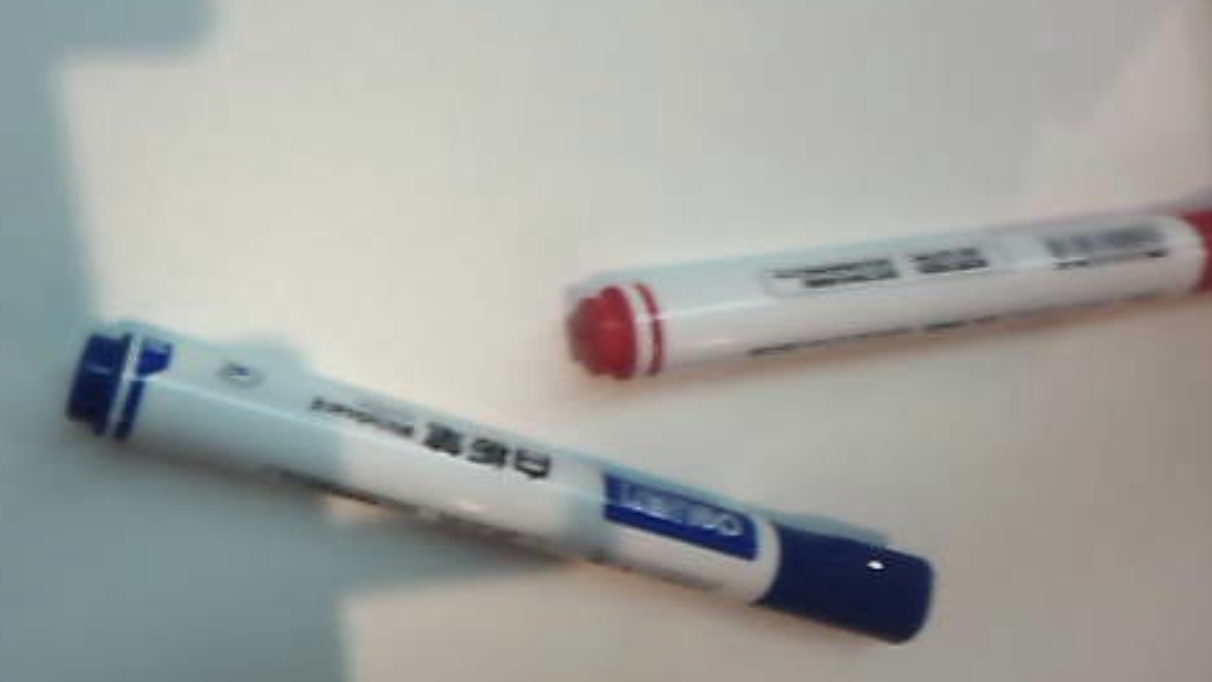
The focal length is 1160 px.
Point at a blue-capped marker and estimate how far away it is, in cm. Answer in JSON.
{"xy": [160, 392], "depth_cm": 16.0}
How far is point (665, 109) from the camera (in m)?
0.190
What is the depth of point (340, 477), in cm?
16.9
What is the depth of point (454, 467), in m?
0.173
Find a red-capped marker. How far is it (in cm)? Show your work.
Position in the image: (652, 320)
Endpoints: (919, 237), (932, 332)
Size in pixels = √((932 - 919)² + (332 - 237)²) = 96 px
Real size ≈ 1.6 cm
Depth = focal length · real size / size in pixels = 1160 · 1.6 / 96 = 19.3 cm
